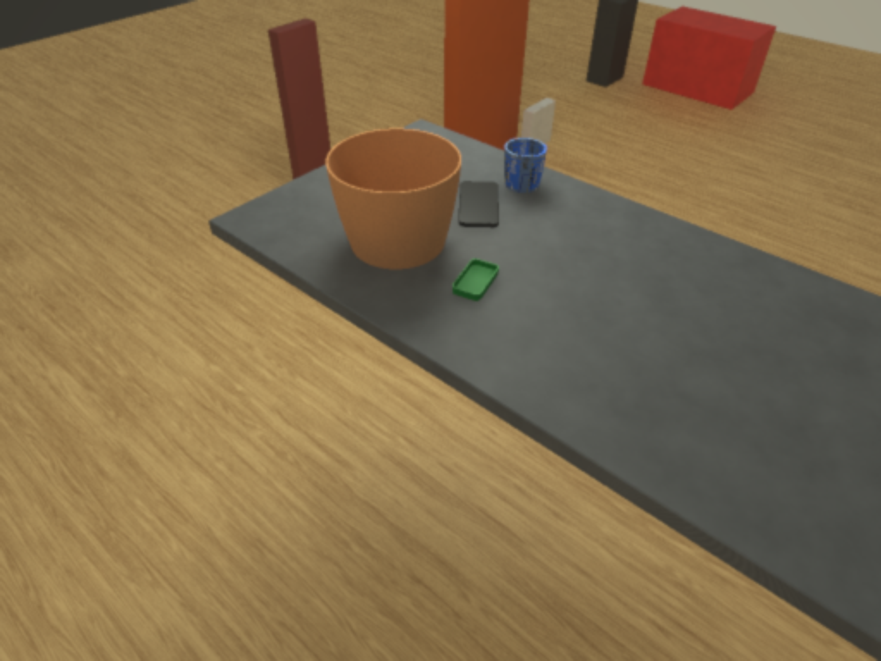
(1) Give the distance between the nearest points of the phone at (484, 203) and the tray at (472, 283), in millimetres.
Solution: 105
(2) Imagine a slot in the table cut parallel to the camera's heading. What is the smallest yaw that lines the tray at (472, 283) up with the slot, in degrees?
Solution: 26
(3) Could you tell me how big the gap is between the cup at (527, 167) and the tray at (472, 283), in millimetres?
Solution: 233
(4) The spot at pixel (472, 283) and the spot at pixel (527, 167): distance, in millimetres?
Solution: 286
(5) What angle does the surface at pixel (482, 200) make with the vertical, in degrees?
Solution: 90
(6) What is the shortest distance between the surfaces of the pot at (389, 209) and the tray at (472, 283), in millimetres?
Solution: 54
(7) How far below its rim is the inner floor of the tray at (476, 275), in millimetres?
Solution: 10
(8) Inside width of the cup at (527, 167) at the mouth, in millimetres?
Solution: 67
